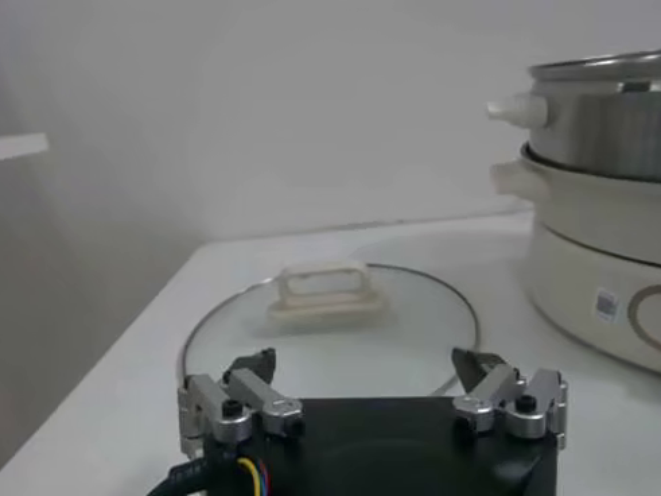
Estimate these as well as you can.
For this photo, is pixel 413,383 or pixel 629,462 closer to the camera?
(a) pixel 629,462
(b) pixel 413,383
a
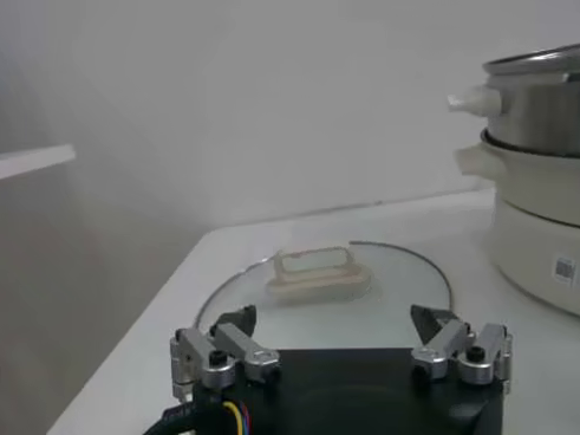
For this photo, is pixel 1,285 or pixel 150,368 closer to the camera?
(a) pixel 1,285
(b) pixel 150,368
b
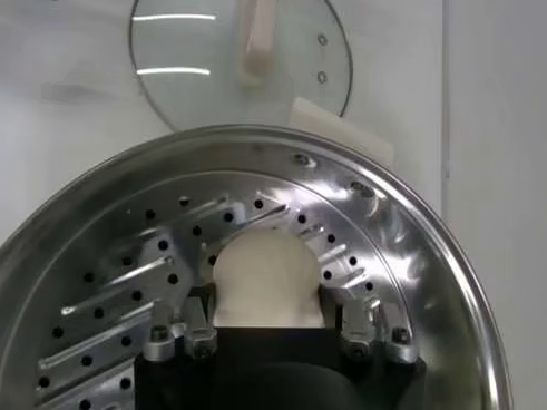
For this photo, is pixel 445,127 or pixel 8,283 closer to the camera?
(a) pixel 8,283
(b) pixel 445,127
a
